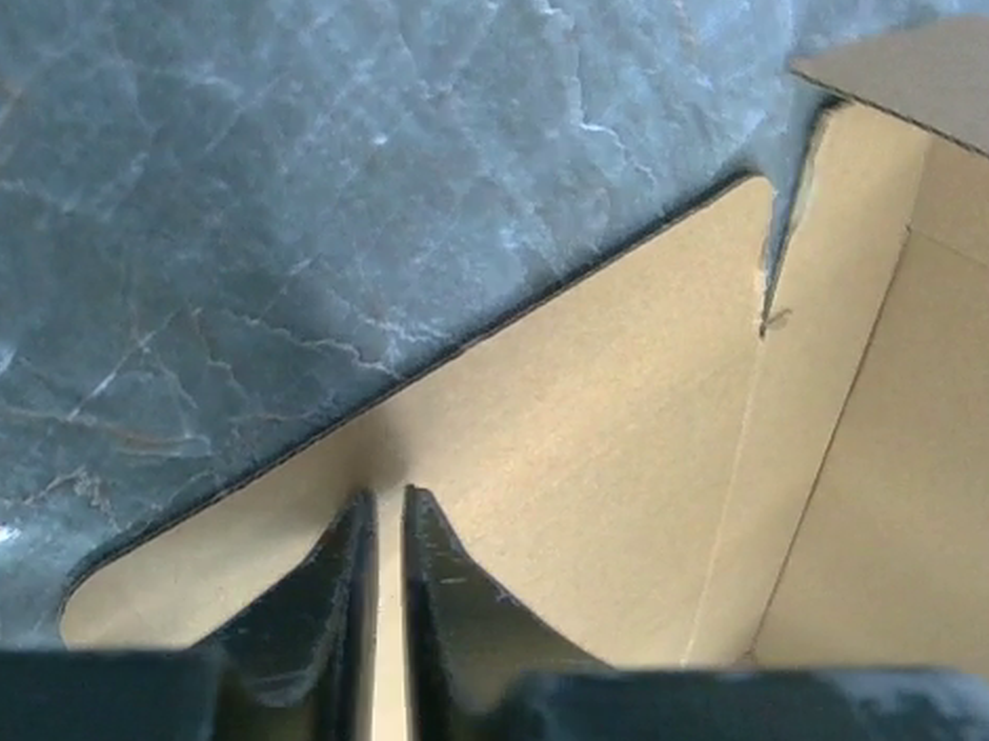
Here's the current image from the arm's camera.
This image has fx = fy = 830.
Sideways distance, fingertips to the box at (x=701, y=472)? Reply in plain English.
The horizontal offset in the image from the tool tip to the box at (x=701, y=472) is 0.090 metres to the right.
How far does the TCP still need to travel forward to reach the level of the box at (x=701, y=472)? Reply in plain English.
Moving straight along its axis, the tool tip reaches the level of the box at (x=701, y=472) after 0.057 metres.
